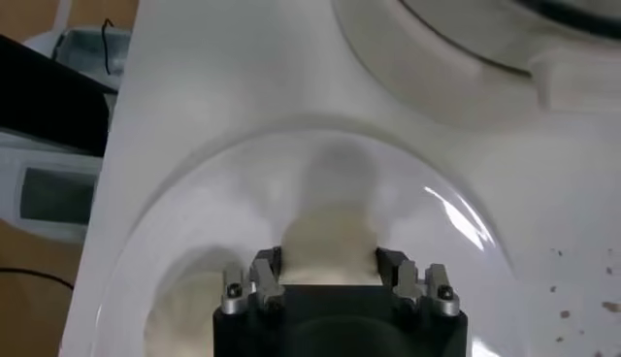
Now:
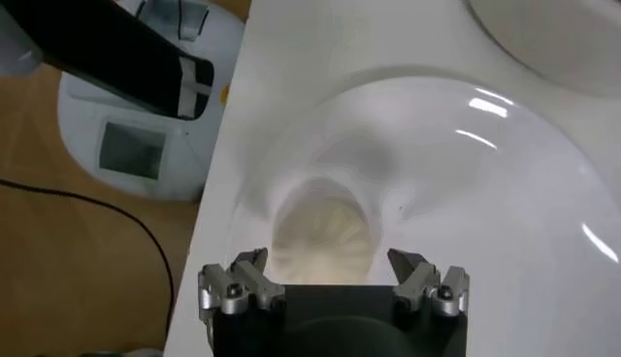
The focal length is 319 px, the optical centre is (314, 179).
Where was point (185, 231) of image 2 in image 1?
hidden
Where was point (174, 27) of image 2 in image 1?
[101, 60]
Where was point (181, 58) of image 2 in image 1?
[107, 95]
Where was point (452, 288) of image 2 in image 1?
on the gripper
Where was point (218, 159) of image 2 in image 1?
[97, 237]
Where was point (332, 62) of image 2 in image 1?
[220, 118]
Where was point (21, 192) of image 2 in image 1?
out of view
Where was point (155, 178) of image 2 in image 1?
[86, 222]
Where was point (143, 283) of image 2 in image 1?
hidden
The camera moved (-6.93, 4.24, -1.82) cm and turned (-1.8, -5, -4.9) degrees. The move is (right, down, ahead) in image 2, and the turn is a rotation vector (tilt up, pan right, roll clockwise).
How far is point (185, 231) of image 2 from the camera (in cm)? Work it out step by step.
Same point in image 1: hidden, so can't triangulate
Depth by eye ≈ 101.4 cm
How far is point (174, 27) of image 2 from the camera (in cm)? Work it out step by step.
Same point in image 1: (101, 60)
Lens distortion: small
With the camera's turn undone = (101, 60) rotated by (1.8, 5, 4.9) degrees = (147, 39)
Disparity in x = 147 - 174 = -27 px
Pixels from centre = 147 - 314 = -167 px
Depth = (focal length * move right - pixels from centre * move ahead) / disparity = (319 * (-6.93) - (-167) * (-1.82)) / (-27) = (-2210.67 - 303.94) / (-27) = -2514.61 / (-27) = 93.1 cm
